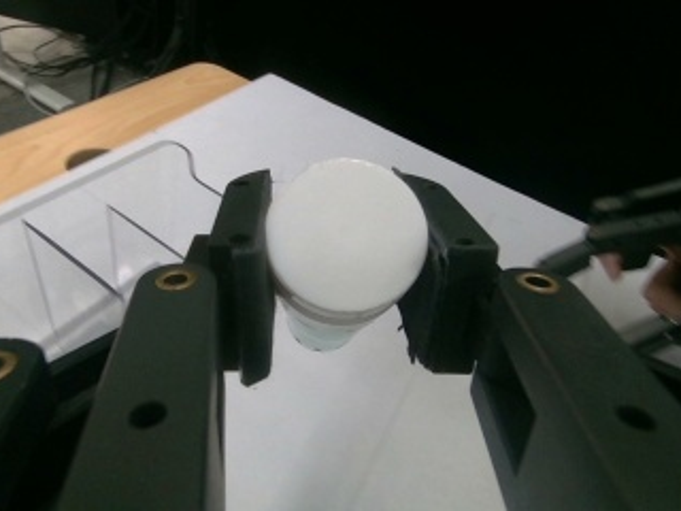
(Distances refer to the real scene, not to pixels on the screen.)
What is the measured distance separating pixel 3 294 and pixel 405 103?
2.793 ft

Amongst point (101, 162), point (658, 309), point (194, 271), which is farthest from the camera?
point (101, 162)

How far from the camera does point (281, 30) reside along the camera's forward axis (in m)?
1.045

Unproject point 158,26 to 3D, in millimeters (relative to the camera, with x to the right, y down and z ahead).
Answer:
(-623, -784, 1526)

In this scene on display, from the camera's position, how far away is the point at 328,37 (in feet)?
3.213

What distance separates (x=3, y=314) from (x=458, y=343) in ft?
0.785

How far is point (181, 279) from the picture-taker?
0.245 ft

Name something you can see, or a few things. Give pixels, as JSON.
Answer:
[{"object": "box", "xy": [52, 260]}]

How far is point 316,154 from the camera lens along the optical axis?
0.449m

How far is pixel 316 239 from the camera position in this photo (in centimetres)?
9.0

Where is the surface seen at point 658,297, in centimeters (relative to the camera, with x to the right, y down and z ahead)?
(20.7, 2.7, 31.9)

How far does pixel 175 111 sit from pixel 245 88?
0.083 meters

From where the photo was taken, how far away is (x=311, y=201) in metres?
0.092

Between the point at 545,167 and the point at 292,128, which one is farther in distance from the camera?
the point at 545,167

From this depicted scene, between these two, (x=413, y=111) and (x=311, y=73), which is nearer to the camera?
(x=413, y=111)

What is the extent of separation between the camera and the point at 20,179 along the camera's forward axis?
13.84 inches

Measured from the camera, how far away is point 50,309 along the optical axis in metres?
0.246

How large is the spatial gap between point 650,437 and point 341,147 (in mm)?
438
